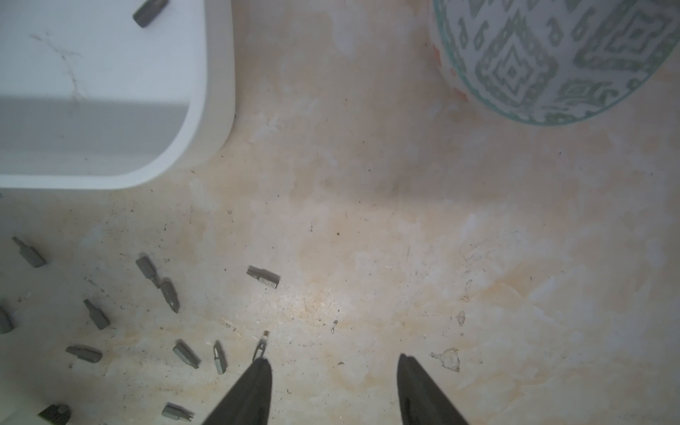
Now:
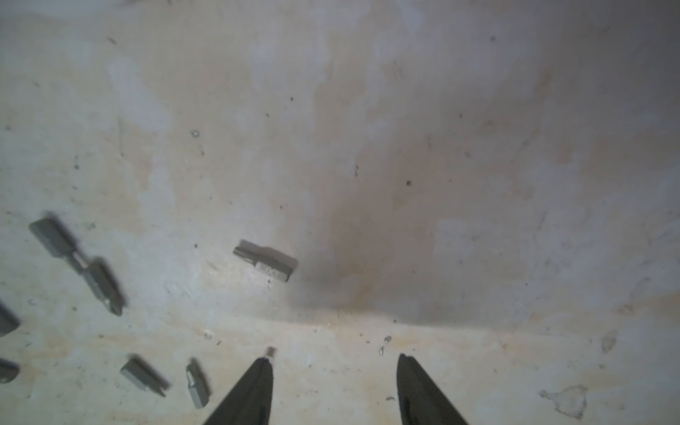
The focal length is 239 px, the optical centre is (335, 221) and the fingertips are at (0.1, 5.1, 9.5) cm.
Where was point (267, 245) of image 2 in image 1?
[263, 268]
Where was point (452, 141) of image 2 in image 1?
[357, 214]
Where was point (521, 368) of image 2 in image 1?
[416, 338]
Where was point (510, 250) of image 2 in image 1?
[395, 267]
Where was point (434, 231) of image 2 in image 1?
[353, 258]
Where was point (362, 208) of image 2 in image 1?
[315, 247]
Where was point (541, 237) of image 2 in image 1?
[410, 259]
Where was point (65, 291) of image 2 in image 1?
[144, 299]
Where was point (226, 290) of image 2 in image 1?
[240, 296]
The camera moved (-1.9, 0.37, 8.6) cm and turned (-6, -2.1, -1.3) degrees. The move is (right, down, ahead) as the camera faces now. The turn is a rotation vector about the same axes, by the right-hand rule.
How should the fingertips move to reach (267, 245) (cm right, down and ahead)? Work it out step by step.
Same point in image 1: (263, 268)
Lens distortion: small
Without the rotation = (263, 268) rotated by (6, 2.1, 1.3) degrees = (273, 241)
Shift in x = 273 - 267 = 6 px, too small to triangulate
Depth by eye ≈ 9.8 cm
Right of the camera = (x - centre x) * depth / focal length = (267 - 335) * 9.8 / 239 = -2.8 cm
Down from the camera = (y - centre y) * depth / focal length = (245 - 221) * 9.8 / 239 = 1.0 cm
Offset = (right, down, depth) - fingertips = (-2.8, 1.0, 9.8) - (0.1, 5.1, 9.5) = (-2.9, -4.1, 0.3) cm
Would the fingertips close on that exact spot? no
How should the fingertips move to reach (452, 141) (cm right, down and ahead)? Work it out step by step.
Same point in image 1: (357, 214)
Lens distortion: small
Without the rotation = (357, 214) rotated by (6, 2.1, 1.3) degrees = (367, 189)
Shift in x = 367 - 452 = -85 px
Pixels from centre = 367 - 335 = 32 px
Depth = (focal length * move right - pixels from centre * move ahead) / shift = (239 * (-1.9) - 32 * 8.6) / (-85) = (-454.1 - 275.2) / (-85) = -729.3 / (-85) = 8.6 cm
Right of the camera ≈ 4.2 cm
Down from the camera ≈ -2.7 cm
Offset = (right, down, depth) - fingertips = (4.2, -2.7, 8.6) - (0.1, 5.1, 9.5) = (4.1, -7.8, -0.9) cm
Would the fingertips close on that exact spot? no
